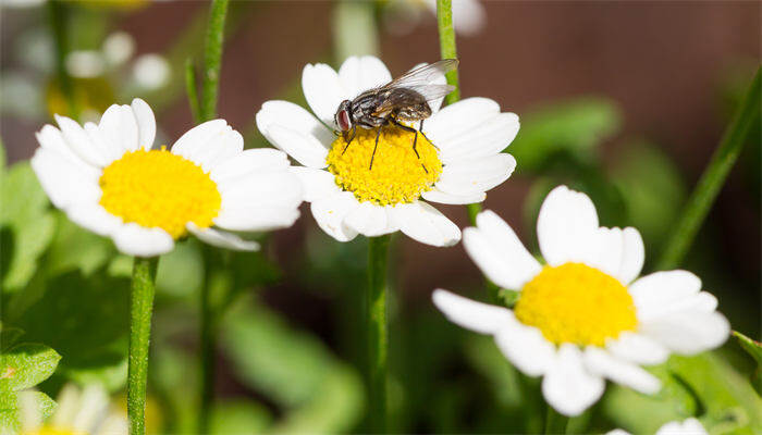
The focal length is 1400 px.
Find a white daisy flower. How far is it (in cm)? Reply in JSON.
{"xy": [584, 303], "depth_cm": 8.7}
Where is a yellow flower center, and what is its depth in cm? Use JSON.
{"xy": [576, 305], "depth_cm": 8.7}
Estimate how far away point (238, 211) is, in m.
0.090
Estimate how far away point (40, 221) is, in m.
0.108
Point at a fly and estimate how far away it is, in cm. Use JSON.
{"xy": [395, 103], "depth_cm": 10.1}
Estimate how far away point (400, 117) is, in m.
0.101
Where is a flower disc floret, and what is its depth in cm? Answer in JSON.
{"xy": [159, 191], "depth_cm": 8.8}
